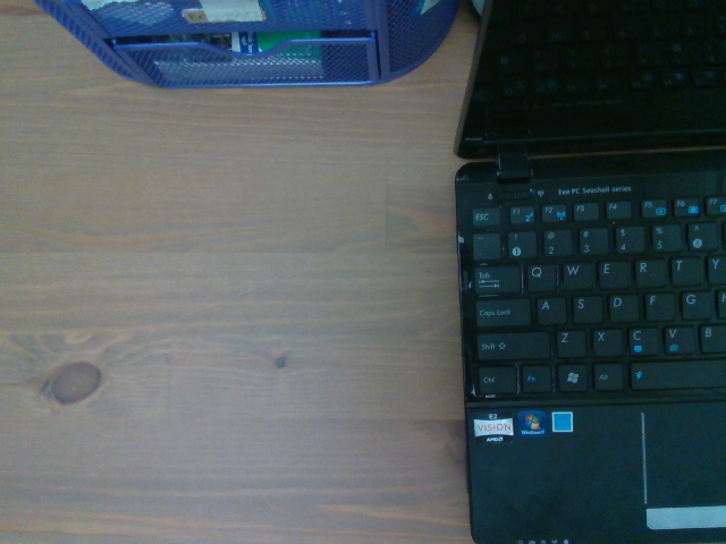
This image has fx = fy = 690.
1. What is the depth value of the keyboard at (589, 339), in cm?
34.6 centimetres
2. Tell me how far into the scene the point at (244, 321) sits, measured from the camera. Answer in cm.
38.0 centimetres
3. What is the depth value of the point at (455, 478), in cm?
37.1 centimetres
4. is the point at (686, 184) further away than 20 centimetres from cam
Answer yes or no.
yes
